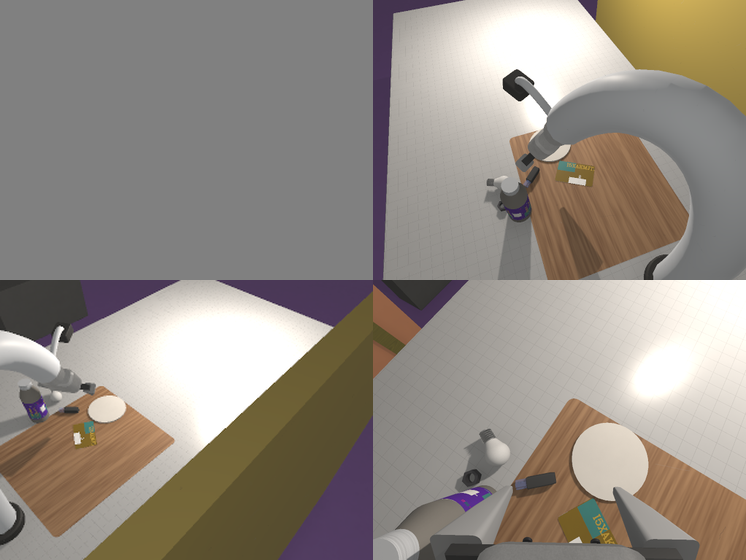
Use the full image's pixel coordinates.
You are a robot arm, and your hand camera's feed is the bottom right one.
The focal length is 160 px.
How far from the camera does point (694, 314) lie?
0.275 m

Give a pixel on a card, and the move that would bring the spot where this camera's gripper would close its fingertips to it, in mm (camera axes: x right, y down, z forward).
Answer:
[586, 524], offset (31, 73, 63)

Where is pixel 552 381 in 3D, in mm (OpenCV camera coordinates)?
(-12, -61, 251)

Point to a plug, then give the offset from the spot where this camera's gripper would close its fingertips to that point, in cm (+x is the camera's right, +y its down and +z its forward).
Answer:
[536, 481], offset (-3.2, 1.8, 6.4)

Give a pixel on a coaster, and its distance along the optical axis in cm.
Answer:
[609,460], 21.7 cm

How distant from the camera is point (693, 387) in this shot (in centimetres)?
24.4

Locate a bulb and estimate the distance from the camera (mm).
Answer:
(494, 449), 197 mm

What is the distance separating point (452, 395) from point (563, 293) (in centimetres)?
26.8

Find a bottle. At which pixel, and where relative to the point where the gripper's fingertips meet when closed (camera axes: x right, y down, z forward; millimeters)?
[426, 525], offset (-98, 15, -25)

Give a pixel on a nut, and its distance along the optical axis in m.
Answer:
(467, 478), 0.215 m

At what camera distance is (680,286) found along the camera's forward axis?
291mm

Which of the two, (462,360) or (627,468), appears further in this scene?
(462,360)

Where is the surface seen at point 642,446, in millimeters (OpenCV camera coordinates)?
(116, 37, 220)

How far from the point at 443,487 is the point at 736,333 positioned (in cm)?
51.7

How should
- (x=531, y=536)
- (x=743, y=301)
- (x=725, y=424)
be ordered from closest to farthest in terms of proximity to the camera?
(x=531, y=536) → (x=725, y=424) → (x=743, y=301)

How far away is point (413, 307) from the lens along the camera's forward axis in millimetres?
1474

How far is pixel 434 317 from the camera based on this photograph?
0.938 ft

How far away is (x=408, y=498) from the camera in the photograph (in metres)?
0.215

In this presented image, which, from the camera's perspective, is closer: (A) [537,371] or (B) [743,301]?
(A) [537,371]

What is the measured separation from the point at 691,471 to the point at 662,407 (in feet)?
0.314

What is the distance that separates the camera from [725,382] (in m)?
0.245

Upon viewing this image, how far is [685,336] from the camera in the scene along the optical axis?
265 mm

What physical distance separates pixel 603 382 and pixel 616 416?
0.058 m
